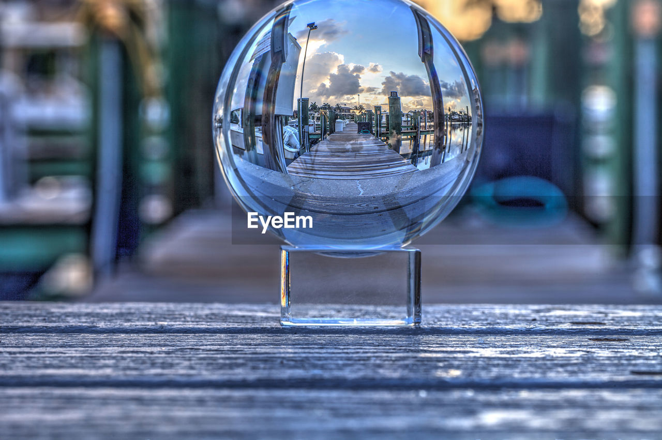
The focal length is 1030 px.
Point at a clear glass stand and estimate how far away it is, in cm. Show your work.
Pixel: (349, 286)
Edges: (281, 286), (420, 288)
Size in the image = sqrt((420 - 281)**2 + (288 - 286)**2) = 139 px
Real size ~ 4.3 cm
Distance = focal length * real size / size in the image = 1030 * 4.3 / 139 = 31.9 cm
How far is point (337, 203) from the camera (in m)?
0.298
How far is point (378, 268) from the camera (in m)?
0.317
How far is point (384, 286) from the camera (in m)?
0.319
